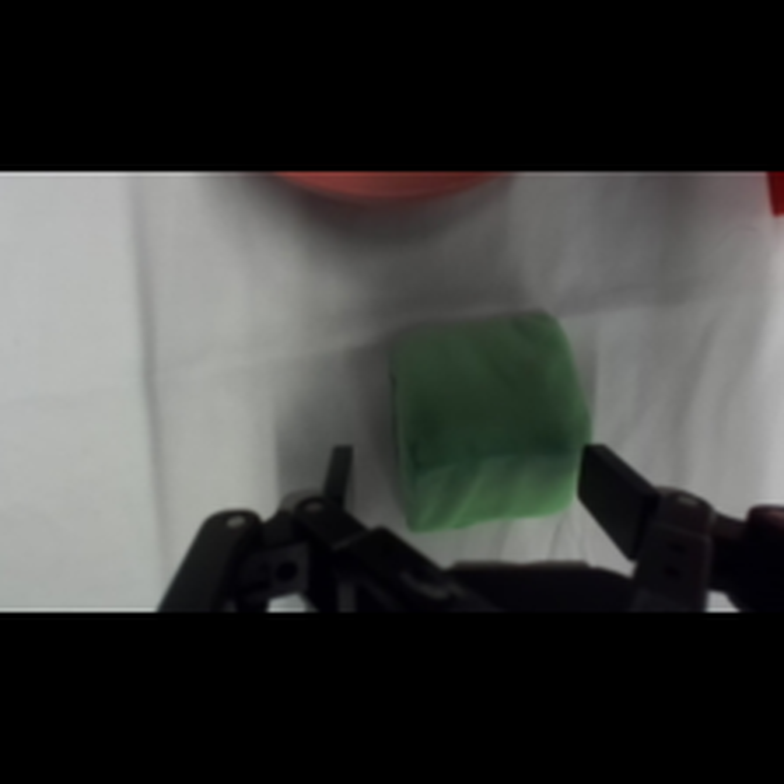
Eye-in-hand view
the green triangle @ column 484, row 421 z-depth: 165 mm.
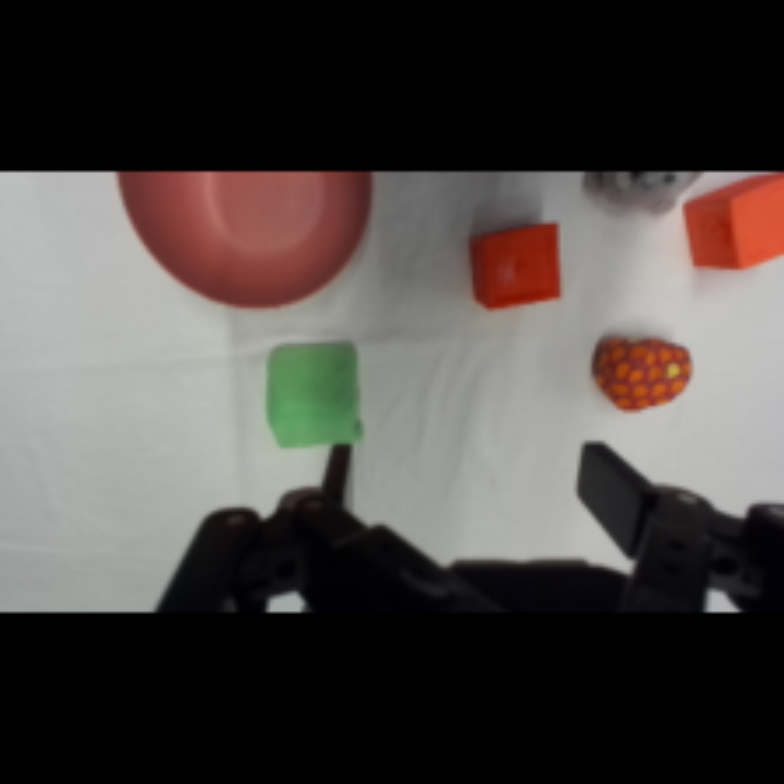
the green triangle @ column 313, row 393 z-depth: 361 mm.
